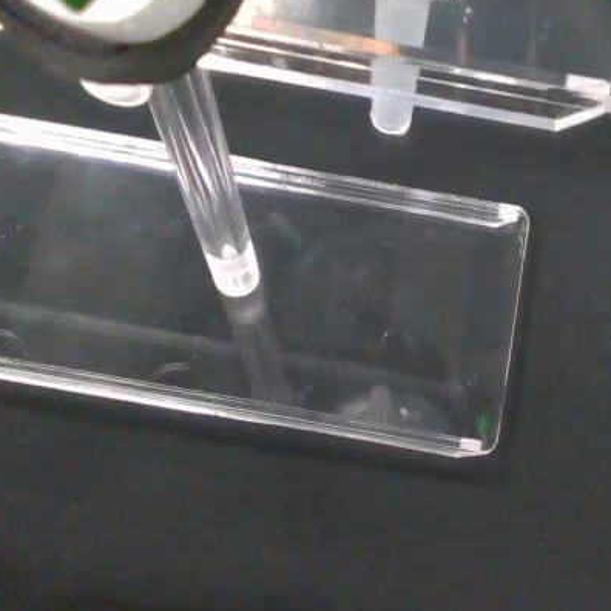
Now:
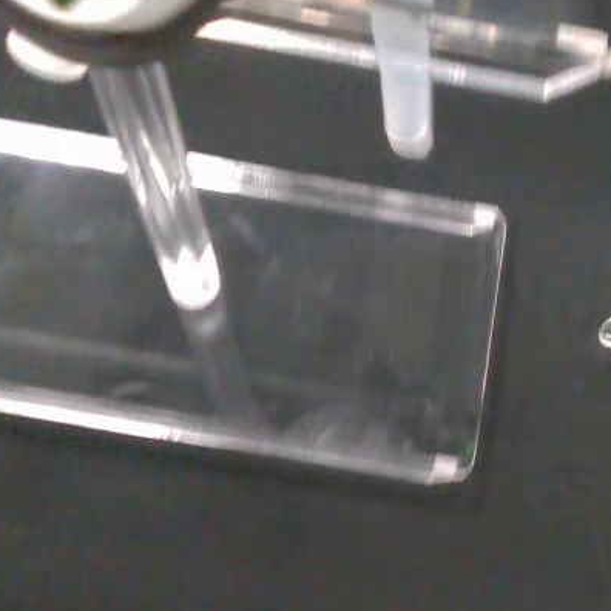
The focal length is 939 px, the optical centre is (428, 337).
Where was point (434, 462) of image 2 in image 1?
[460, 439]
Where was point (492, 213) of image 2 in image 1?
[516, 212]
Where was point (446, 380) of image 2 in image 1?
[470, 369]
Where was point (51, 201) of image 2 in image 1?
[102, 194]
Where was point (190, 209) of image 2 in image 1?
[233, 207]
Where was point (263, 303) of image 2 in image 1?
[298, 293]
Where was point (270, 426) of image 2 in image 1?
[306, 405]
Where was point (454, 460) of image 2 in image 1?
[476, 445]
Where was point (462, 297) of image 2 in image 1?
[486, 290]
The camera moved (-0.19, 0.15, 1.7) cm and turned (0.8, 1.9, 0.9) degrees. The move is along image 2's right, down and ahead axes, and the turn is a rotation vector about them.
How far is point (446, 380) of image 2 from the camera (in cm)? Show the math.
In image 1: (470, 369)
Lens distortion: small
Corrected for the turn = (470, 369) rotated by (-0.8, -1.9, -0.9) degrees = (439, 382)
Shift in x = 439 − 446 = -7 px, too small to triangulate
Depth ≈ 30.8 cm
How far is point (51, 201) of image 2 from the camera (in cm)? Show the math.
In image 1: (102, 194)
Lens distortion: small
Corrected for the turn = (102, 194) rotated by (-0.8, -1.9, -0.9) degrees = (65, 211)
Shift in x = 65 − 51 = 14 px
Pixels from centre = 65 − 428 = -363 px
Depth = (focal length × move right − pixels from centre × move ahead) / shift = (939 × (-0.19) − (-363) × 1.7) / 14 = (-178.41 − (-617.1)) / 14 = 438.69 / 14 = 31.3 cm
